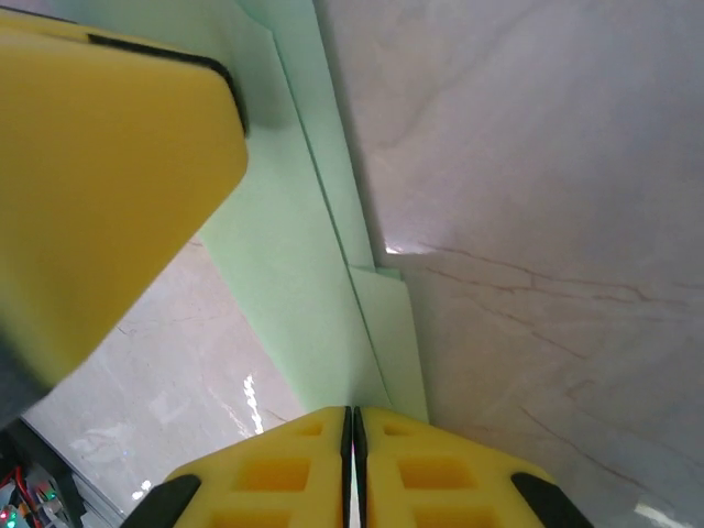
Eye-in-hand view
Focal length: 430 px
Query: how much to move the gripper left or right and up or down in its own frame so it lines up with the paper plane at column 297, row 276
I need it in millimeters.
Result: 11 mm left and 32 mm up
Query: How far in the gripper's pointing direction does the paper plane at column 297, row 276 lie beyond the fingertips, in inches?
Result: approx. 0.4 in
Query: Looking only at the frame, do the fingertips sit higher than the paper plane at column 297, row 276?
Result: no
